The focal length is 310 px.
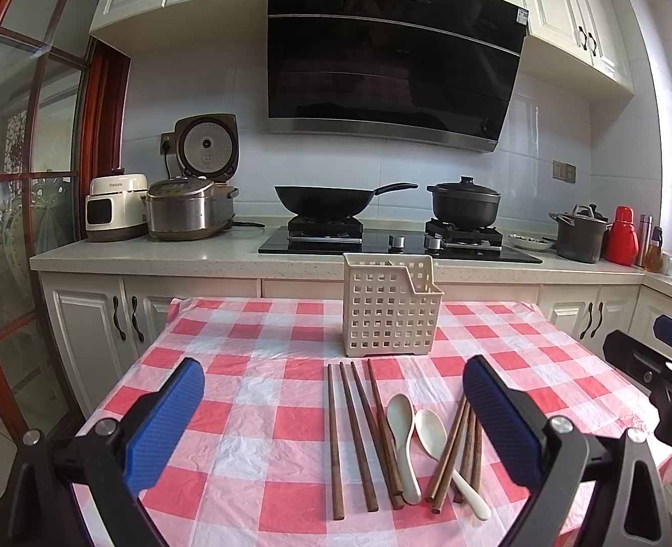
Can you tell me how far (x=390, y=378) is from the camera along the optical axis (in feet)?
1.390

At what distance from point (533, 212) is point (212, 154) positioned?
4.772ft

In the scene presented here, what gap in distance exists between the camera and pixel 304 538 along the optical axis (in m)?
0.185

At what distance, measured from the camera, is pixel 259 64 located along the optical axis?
1057 mm

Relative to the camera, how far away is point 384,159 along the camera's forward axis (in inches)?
47.16

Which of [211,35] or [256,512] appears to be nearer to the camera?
[256,512]

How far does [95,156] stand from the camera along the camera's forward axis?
3.367 ft

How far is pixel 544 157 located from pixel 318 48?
1157mm

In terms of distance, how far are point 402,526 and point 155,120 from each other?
152.0 cm

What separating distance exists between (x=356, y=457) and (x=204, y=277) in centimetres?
54.9

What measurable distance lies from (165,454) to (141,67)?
160.8 cm

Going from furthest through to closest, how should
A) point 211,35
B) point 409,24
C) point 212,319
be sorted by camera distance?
1. point 211,35
2. point 409,24
3. point 212,319

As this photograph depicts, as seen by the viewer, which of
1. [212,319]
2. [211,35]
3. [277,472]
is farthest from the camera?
[211,35]

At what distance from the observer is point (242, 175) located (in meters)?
1.188

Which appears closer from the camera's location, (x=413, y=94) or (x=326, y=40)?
(x=326, y=40)

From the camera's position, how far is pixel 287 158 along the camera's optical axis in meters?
1.180

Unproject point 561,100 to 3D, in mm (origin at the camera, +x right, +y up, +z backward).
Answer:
(1178, 897, -1129)

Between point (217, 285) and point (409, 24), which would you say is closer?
point (217, 285)

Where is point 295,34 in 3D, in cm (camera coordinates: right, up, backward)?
(-13.2, 78.1, -80.1)

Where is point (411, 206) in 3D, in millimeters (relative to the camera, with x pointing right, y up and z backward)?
(311, 277, -1256)

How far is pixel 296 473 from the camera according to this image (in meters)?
0.257

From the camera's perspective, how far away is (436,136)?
1.090 m

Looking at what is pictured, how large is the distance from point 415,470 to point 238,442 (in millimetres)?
186
